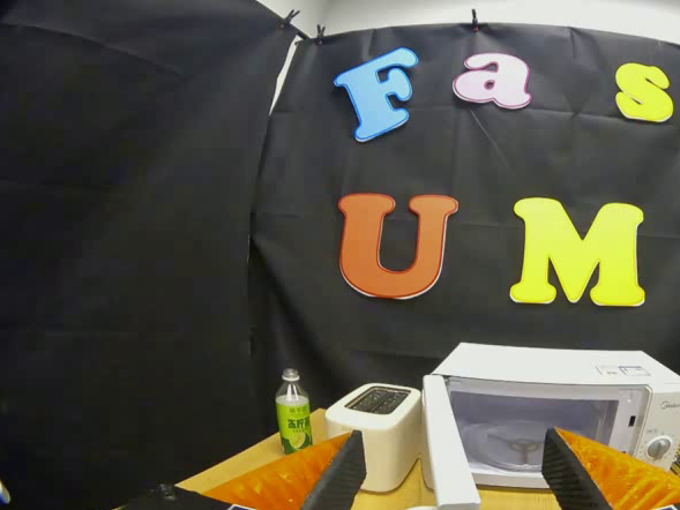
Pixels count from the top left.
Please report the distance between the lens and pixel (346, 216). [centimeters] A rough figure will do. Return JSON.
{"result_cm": 97}
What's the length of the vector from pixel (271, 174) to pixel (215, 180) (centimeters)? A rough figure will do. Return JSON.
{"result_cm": 19}
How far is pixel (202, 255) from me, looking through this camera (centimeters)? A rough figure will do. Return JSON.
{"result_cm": 93}
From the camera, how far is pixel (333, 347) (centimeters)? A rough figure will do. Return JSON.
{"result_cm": 92}
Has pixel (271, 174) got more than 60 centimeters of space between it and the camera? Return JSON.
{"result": true}
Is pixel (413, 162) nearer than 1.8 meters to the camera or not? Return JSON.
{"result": true}
